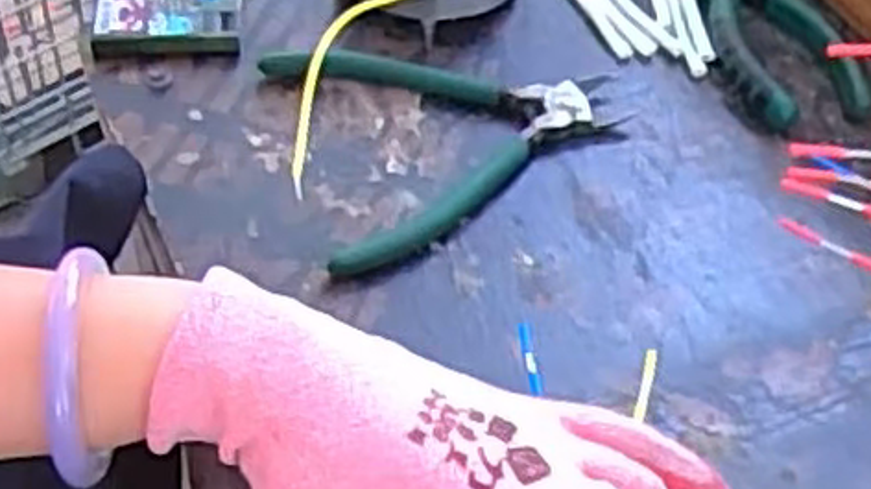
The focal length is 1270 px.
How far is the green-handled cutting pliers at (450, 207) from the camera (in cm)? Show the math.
Edges: (262, 74), (608, 77)
True span across the line of sight ≈ 14.1 cm
Apparent span = sqrt((608 - 262)^2 + (77 - 74)^2) = 346 px
Distance = focal length * true span / apparent span = 1270 * 14.1 / 346 = 51.8 cm
